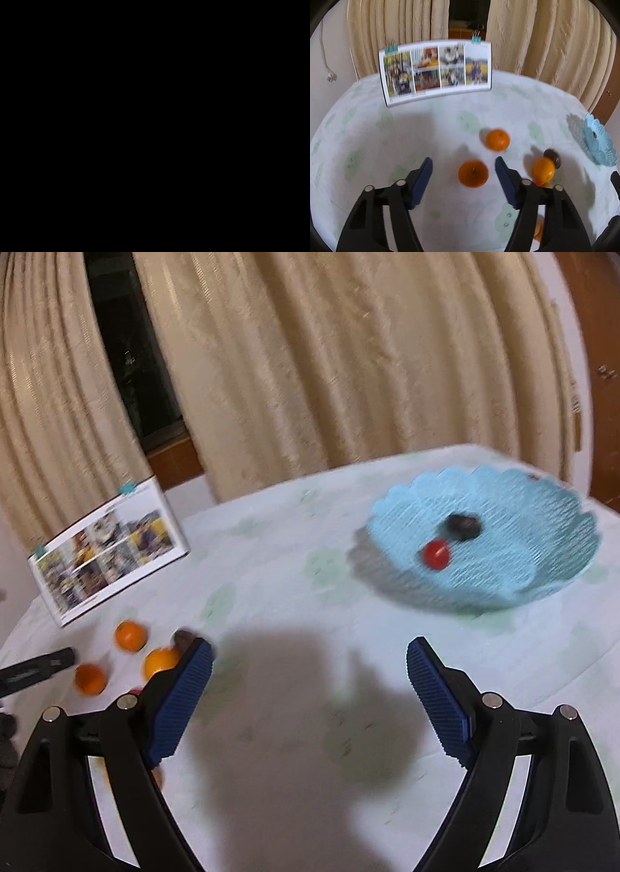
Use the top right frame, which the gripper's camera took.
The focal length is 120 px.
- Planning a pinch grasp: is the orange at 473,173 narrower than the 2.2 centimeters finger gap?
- no
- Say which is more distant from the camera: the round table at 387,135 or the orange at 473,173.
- the round table
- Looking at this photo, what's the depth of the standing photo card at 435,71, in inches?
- about 10.2 inches
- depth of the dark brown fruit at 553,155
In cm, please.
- about 15.6 centimeters
